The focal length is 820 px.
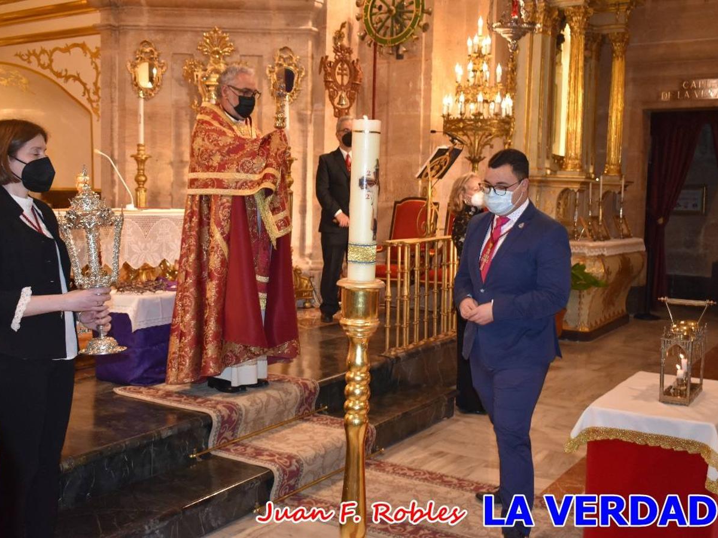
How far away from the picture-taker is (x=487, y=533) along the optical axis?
3.76 meters

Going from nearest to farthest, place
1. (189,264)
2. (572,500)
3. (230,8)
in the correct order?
(572,500) → (189,264) → (230,8)

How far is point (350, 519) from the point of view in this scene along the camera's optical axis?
2.30 meters

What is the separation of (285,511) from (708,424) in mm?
1938

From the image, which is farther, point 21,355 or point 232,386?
point 232,386

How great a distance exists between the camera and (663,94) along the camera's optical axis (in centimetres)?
1083

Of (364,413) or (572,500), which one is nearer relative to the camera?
(364,413)

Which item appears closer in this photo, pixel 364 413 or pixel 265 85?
pixel 364 413

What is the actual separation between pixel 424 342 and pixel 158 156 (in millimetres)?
3684

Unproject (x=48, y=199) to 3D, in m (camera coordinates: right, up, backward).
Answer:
(-4.26, 0.96, -11.18)

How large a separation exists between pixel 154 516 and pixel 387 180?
647 centimetres

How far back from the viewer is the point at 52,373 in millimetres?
2637

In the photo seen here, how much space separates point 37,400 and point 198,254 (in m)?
2.08

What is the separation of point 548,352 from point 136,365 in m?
2.50

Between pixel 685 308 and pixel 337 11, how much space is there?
6.81 meters

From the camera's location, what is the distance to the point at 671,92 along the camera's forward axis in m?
10.8

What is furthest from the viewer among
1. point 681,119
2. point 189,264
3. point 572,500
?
point 681,119

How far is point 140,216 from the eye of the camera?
5.51 meters

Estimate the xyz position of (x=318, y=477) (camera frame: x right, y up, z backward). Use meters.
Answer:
(-0.22, -1.11, -4.36)

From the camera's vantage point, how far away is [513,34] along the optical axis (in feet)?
22.9

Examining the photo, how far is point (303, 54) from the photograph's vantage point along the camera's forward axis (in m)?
8.20

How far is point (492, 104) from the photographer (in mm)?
7737

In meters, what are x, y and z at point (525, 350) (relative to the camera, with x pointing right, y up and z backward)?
(0.69, -0.34, -3.40)
